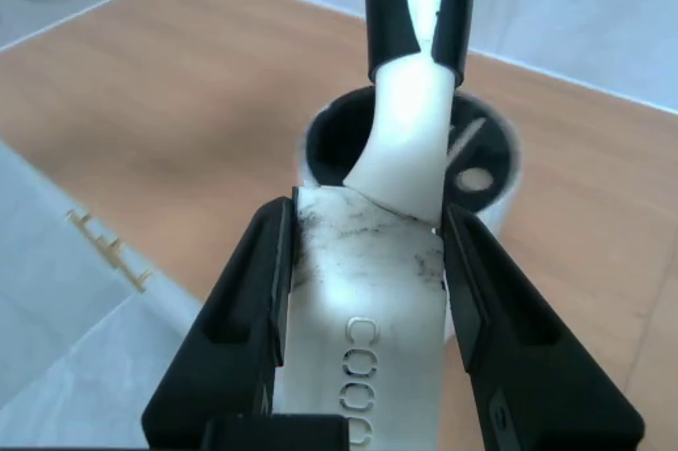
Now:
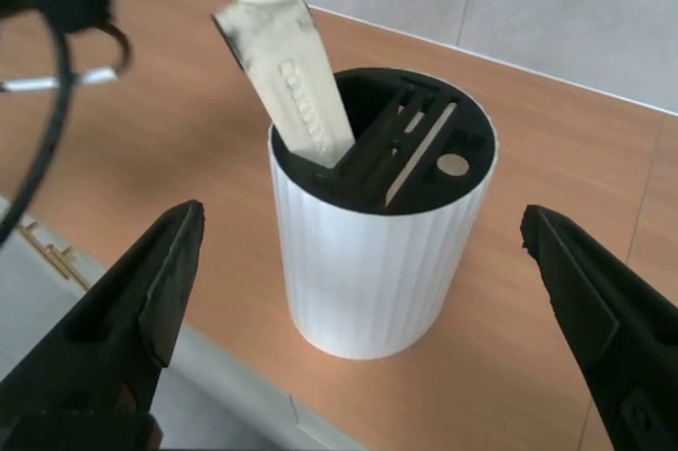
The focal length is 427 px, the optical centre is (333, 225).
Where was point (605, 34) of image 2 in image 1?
[653, 45]
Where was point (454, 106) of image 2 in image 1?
[483, 120]
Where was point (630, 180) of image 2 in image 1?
[672, 197]
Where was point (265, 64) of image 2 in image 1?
moved
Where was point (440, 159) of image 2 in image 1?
[463, 173]
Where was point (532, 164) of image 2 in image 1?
[568, 177]
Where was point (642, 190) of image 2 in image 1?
out of view
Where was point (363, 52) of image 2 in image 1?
hidden
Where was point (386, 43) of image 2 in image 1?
hidden
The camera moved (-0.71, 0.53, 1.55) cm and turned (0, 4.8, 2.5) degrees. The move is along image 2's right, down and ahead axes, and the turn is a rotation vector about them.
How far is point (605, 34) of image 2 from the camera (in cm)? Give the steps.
In image 1: (653, 45)
Lens distortion: small
With the camera's turn undone = (653, 45) rotated by (0, -4.8, -2.5) degrees = (593, 43)
Disparity in x = 593 - 605 = -12 px
Pixels from centre = 593 - 333 = 260 px
Depth = (focal length * move right - pixels from centre * move ahead) / disparity = (427 * (-0.71) - 260 * 1.55) / (-12) = (-303.17 - 403) / (-12) = -706.17 / (-12) = 58.8 cm
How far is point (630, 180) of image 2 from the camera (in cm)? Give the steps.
In image 1: (672, 197)
Lens distortion: small
With the camera's turn undone = (672, 197) rotated by (0, -4.8, -2.5) degrees = (616, 186)
Disparity in x = 616 - 630 = -14 px
Pixels from centre = 616 - 333 = 283 px
Depth = (focal length * move right - pixels from centre * move ahead) / disparity = (427 * (-0.71) - 283 * 1.55) / (-14) = (-303.17 - 438.65) / (-14) = -741.82 / (-14) = 53.0 cm
